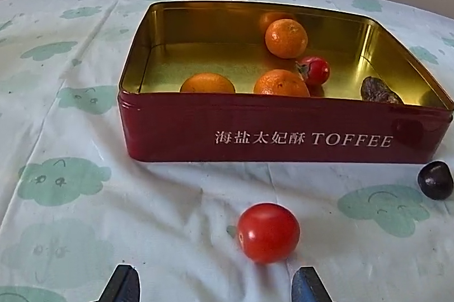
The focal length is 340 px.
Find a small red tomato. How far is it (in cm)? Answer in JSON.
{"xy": [266, 227], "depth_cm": 16.2}
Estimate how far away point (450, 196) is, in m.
0.211
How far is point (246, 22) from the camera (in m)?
0.327
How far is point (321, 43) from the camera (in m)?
0.343
